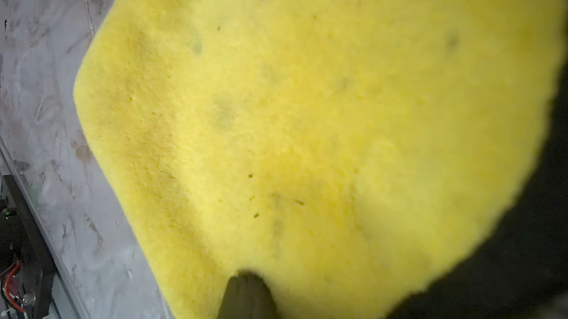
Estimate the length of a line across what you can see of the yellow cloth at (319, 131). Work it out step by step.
Physical size ≈ 14.9 cm
Edge pixels: (84, 131), (546, 131)
Apparent size = 546 − 84 = 462 px
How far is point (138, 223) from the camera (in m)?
0.105
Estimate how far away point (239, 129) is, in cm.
8.7
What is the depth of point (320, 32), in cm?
7.2
